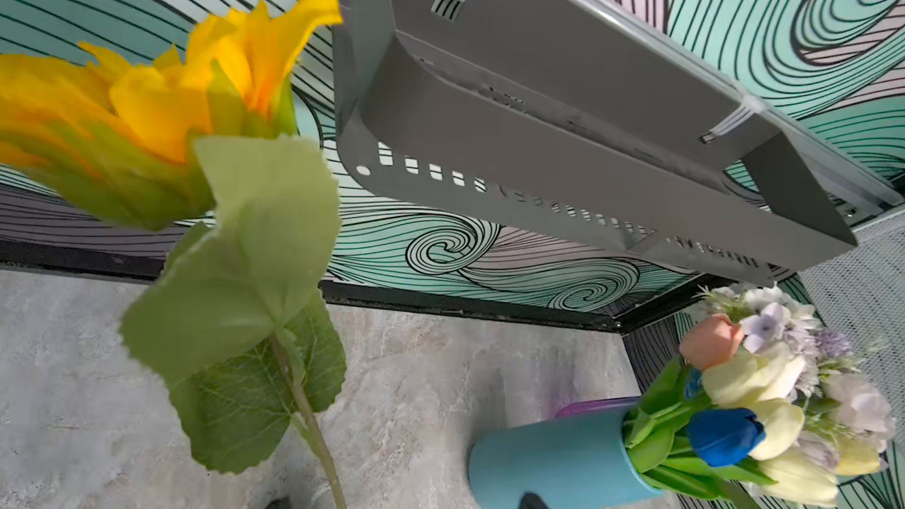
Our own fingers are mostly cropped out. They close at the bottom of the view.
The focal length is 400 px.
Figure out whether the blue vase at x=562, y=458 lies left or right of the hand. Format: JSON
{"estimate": "right"}
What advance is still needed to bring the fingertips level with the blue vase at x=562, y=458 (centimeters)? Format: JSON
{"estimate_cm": 21.3}
